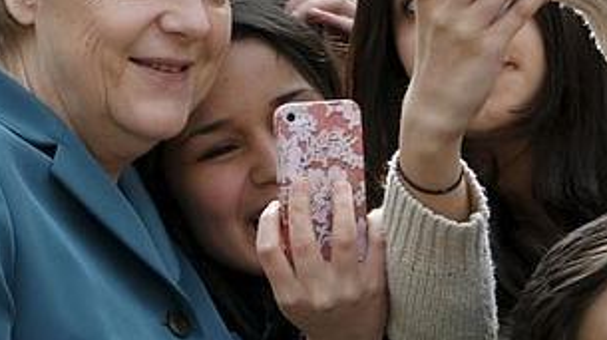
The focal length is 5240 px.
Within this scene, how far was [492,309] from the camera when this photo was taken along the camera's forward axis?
259 inches

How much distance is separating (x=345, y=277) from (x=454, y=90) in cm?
31

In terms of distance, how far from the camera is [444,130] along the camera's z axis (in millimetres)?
6248

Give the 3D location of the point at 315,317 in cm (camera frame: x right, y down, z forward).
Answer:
(1, 18, 641)

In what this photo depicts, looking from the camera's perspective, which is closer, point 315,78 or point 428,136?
point 428,136

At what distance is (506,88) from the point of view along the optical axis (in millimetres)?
7231

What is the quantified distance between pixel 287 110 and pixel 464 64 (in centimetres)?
33

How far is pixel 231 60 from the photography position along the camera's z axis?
740cm

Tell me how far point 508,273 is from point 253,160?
440 mm

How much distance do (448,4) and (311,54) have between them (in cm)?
138

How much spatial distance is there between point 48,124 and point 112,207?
13 centimetres

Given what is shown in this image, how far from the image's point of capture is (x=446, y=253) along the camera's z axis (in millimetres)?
6393

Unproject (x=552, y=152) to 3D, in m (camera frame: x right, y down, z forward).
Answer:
(0.34, -0.02, 7.24)

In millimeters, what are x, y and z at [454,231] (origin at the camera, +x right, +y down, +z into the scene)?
(183, 75, 6358)

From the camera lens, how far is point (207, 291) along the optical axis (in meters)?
7.26

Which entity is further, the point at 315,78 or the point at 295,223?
the point at 315,78

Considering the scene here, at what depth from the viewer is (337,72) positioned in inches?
298

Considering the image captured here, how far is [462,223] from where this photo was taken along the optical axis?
20.9 feet

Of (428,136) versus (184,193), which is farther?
(184,193)

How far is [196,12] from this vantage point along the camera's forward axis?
22.3 feet

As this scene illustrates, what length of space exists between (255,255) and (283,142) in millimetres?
879
